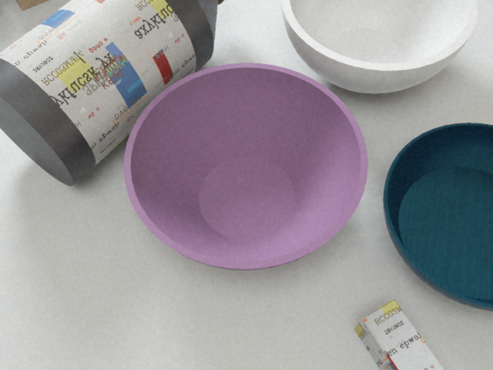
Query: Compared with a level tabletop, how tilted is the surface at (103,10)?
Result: 6 degrees
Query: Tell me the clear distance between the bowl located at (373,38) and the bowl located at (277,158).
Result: 1.2 centimeters
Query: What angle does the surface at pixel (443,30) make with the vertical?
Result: 28 degrees
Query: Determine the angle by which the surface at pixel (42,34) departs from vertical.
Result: 76 degrees
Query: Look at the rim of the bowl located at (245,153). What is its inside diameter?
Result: 10.5 centimeters
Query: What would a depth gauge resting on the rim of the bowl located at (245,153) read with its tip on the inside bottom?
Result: 4.1 centimeters
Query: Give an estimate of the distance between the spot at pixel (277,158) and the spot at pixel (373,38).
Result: 10.8 centimeters
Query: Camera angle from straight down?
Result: 30 degrees
